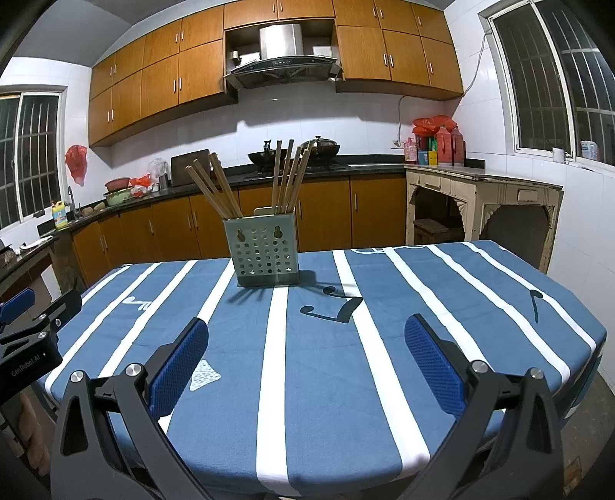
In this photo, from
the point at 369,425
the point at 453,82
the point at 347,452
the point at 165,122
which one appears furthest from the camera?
the point at 165,122

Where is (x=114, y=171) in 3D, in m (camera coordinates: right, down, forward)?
(-2.181, -0.882, 1.911)

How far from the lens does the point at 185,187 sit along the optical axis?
1697 mm

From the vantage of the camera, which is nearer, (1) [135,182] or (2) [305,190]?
(2) [305,190]

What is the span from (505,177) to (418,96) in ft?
5.066

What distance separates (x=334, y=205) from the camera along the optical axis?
5.174ft

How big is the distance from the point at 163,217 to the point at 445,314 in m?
1.843

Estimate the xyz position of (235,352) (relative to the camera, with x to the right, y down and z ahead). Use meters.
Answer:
(-0.098, 0.140, 0.291)

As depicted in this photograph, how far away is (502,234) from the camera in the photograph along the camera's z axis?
1.330 m

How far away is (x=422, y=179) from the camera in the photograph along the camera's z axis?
1.222 metres

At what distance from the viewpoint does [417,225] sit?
4.560ft

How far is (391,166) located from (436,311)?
1.612m

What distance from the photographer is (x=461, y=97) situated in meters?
1.463

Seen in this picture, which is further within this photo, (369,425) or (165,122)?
(165,122)

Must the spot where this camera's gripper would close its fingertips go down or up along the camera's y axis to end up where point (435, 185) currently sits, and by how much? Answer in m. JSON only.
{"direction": "up", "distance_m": 0.371}

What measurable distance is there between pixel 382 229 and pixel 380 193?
0.261 meters

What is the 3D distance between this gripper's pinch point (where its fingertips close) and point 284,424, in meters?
0.155

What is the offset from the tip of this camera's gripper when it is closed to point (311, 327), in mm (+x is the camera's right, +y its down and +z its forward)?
(6, 78, 207)

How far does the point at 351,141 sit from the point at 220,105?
4.036 feet

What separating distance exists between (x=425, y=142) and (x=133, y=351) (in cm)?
233.2

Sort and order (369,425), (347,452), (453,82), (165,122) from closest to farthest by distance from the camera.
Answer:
(347,452) < (369,425) < (453,82) < (165,122)

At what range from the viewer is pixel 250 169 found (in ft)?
6.513

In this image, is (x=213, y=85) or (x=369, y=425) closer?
(x=369, y=425)

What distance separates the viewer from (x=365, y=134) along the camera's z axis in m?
1.900

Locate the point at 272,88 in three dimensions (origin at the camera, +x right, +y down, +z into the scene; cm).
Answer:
(-31.0, -143.0, 174.2)

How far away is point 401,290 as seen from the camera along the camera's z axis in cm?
40.6

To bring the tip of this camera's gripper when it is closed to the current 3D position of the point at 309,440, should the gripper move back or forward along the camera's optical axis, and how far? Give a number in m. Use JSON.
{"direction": "forward", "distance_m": 0.043}
